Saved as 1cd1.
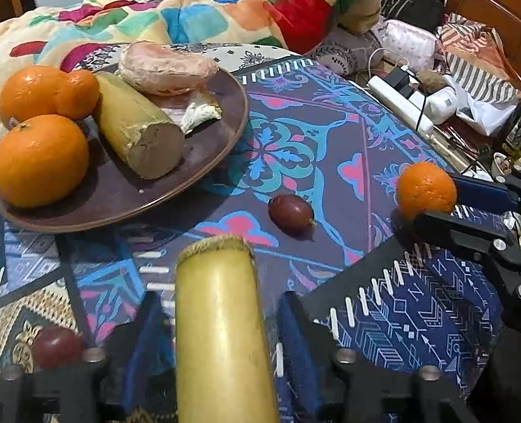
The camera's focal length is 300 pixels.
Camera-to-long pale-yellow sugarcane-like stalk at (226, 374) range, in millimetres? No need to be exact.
83 mm
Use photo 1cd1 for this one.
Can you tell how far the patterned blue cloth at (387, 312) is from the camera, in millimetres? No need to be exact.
132 mm
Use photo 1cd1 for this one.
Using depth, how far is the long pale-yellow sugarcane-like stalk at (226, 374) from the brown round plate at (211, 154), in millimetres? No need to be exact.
117 mm
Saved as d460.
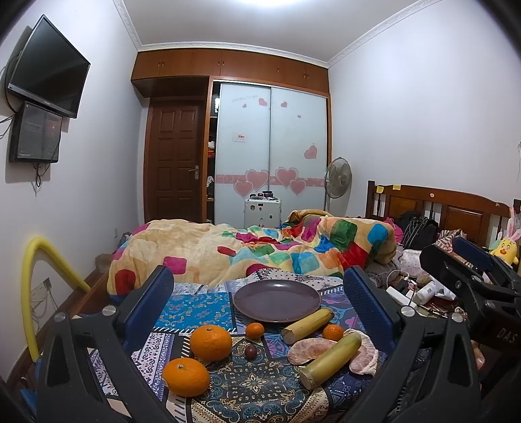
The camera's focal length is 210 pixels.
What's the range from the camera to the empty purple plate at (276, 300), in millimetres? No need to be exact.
446 mm
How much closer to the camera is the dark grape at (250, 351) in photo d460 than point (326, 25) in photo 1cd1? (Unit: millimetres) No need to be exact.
233 mm
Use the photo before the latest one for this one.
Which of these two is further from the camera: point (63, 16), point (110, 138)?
point (63, 16)
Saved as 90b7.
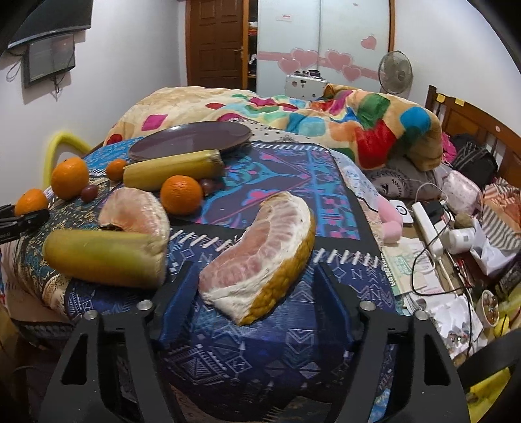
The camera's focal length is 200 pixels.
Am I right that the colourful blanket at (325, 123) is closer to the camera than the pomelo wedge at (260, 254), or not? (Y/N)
N
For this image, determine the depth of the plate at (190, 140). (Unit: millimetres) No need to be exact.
307 mm
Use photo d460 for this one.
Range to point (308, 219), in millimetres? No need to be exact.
1218 mm
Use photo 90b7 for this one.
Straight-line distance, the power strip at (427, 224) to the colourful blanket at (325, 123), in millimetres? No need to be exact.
417 mm
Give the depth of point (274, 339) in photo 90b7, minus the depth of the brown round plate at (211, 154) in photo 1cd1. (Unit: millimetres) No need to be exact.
-69 mm
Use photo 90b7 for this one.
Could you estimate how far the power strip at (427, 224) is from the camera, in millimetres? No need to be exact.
384 mm
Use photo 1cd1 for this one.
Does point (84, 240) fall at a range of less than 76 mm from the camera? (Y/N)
N
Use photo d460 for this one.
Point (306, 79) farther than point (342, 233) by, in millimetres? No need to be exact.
1298 mm
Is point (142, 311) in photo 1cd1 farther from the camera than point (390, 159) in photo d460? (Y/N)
N
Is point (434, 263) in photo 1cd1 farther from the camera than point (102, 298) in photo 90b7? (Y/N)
Y
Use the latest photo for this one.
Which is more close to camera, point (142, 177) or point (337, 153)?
point (142, 177)
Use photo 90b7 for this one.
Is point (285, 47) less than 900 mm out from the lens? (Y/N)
N
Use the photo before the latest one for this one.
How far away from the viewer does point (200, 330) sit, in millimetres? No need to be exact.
271 mm
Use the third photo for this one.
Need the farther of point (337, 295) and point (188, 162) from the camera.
point (188, 162)
